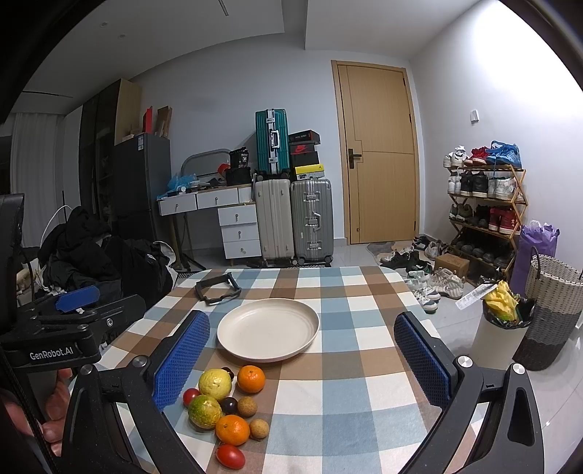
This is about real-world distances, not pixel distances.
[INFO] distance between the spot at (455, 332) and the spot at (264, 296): 1.08 metres
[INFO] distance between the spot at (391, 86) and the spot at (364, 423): 3.42 metres
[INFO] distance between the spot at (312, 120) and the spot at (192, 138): 1.51 metres
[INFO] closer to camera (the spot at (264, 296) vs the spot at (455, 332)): the spot at (264, 296)
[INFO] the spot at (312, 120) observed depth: 2.35 metres
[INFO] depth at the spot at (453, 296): 1.25 metres
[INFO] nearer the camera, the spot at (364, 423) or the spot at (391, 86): the spot at (364, 423)
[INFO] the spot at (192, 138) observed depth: 2.30 metres
